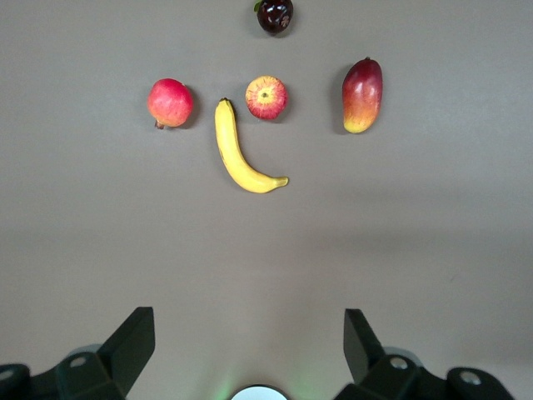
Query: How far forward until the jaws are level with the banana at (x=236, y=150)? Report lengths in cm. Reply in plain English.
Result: For the fingertips to be even with the banana at (x=236, y=150), the arm must advance 42.8 cm.
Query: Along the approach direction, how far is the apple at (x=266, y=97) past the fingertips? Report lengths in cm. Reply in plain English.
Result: Along the gripper's pointing direction, the apple at (x=266, y=97) lies ahead of the fingertips by 38.8 cm.
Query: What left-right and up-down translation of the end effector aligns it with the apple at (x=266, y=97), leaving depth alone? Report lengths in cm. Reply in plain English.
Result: To center the apple at (x=266, y=97) on the tool axis, the gripper moves 0.6 cm right and 20.5 cm up.
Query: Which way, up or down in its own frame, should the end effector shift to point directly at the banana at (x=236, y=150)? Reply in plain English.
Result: In gripper coordinates, pointing straight at the banana at (x=236, y=150) requires the gripper to move up.
